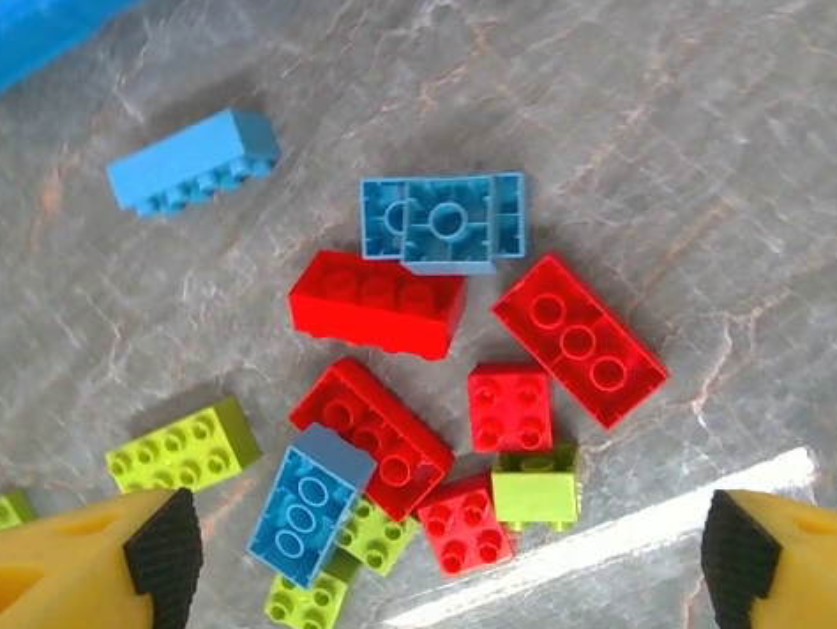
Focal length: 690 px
Query: To drag a cursor across this photo from the small red lego @ (467, 523) to the blue lego @ (304, 500), which way would you move the mouse, right or left?
[A] left [B] right
Result: A
Query: If the picture were mirrored horizontally, on which side of the small red lego @ (467, 523) would the blue lego @ (304, 500) show up, left or right?
[A] left [B] right
Result: B
